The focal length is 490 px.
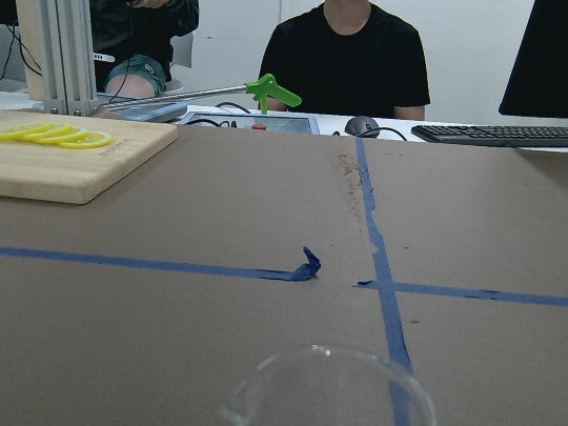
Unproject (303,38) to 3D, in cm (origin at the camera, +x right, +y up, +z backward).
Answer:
(5.7, 50.9, -141.5)

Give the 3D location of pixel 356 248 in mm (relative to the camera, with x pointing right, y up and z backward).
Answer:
(53, -26, -358)

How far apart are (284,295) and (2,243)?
0.653 feet

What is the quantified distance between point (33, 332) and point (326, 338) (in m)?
0.150

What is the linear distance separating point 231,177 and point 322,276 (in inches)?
8.06

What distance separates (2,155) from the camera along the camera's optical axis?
1.500 ft

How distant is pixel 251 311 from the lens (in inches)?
10.86

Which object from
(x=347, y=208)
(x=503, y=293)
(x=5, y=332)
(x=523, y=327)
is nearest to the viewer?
(x=5, y=332)

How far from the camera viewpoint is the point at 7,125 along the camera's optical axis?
1.845ft

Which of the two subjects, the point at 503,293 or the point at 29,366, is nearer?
the point at 29,366

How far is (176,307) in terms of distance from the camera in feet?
0.902

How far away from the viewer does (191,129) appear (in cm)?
66.3

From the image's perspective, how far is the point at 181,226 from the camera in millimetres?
375

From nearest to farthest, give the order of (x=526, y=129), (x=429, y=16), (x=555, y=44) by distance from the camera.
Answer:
1. (x=555, y=44)
2. (x=526, y=129)
3. (x=429, y=16)

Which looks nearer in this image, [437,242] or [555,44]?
[437,242]

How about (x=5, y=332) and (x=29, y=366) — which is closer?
(x=29, y=366)

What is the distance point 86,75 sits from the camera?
65.0 centimetres

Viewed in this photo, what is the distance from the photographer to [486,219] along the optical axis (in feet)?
1.394

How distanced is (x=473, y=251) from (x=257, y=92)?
89.7 centimetres

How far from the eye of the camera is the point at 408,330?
10.52 inches

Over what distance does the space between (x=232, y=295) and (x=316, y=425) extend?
0.349ft

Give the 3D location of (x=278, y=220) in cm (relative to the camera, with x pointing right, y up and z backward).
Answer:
(-0.5, -0.6, -39.7)

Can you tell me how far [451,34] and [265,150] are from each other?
7.188 ft
